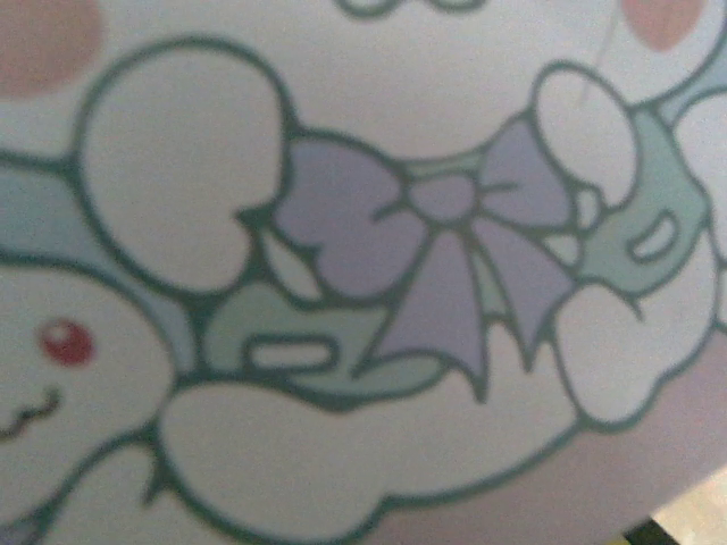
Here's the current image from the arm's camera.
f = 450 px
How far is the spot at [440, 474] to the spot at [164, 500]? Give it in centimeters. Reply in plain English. About 1.8 centimetres.
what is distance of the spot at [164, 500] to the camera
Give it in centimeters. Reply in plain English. The depth is 2.8 centimetres.
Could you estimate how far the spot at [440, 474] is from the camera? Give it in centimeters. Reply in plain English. 3.0 centimetres, roughly.
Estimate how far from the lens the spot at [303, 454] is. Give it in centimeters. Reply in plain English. Close to 2.9 centimetres.
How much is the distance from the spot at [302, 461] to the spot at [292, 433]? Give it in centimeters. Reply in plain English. Somewhere around 0.2 centimetres.
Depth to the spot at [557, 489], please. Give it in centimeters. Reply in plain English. Its depth is about 3.2 centimetres.
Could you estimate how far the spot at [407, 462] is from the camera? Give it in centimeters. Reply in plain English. 3.0 centimetres, roughly.
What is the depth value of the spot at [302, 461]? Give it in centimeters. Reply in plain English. 2.9 centimetres or so.
